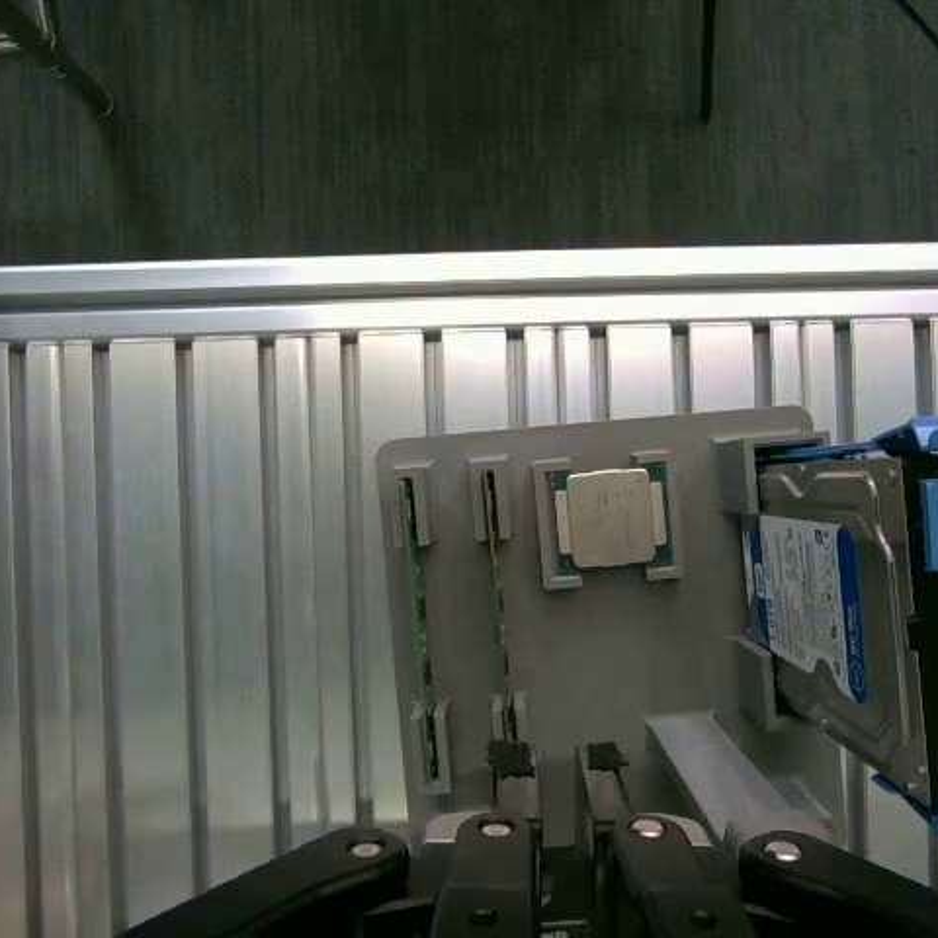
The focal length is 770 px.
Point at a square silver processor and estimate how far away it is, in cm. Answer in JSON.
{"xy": [608, 503], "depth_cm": 34.9}
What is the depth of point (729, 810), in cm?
25.9
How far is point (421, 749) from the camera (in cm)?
34.6
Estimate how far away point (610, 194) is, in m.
1.23
